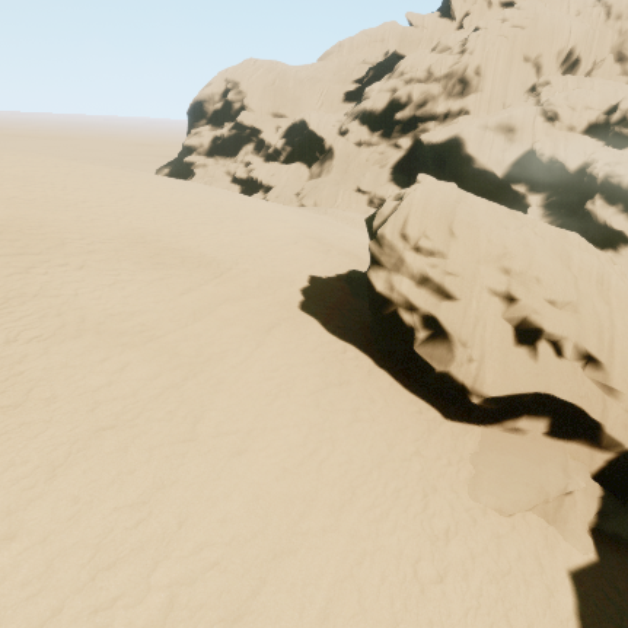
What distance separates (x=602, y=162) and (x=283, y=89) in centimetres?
4327

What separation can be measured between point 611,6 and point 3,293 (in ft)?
202

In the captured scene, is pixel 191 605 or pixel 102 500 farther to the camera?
pixel 102 500

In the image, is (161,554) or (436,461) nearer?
(161,554)

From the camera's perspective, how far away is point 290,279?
15.4m

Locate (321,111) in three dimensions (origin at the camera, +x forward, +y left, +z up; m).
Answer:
(60.54, -1.29, 24.42)

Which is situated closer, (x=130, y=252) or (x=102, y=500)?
(x=102, y=500)

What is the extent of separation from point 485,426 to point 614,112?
35019 millimetres

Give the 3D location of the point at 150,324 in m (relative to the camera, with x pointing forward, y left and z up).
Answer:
(10.15, 3.31, -0.27)

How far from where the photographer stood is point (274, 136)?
59245mm

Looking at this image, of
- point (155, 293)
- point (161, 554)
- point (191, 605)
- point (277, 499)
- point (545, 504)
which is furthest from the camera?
point (155, 293)

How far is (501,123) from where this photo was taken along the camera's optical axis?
39.2 m

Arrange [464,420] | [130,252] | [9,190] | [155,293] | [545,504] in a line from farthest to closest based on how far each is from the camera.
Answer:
[9,190], [130,252], [155,293], [464,420], [545,504]

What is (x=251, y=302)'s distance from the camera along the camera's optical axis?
12833 millimetres

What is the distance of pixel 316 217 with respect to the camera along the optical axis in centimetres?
3294

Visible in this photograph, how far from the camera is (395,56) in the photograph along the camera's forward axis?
6065 centimetres

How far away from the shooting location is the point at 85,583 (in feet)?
16.9

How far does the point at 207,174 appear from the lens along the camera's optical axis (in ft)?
214

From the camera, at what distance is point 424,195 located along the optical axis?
11478 millimetres

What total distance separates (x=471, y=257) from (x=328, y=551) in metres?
7.29

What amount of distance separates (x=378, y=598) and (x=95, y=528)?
367 cm

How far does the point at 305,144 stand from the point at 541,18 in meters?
26.2

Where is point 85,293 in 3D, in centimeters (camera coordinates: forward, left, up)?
(1061, 476, 36)
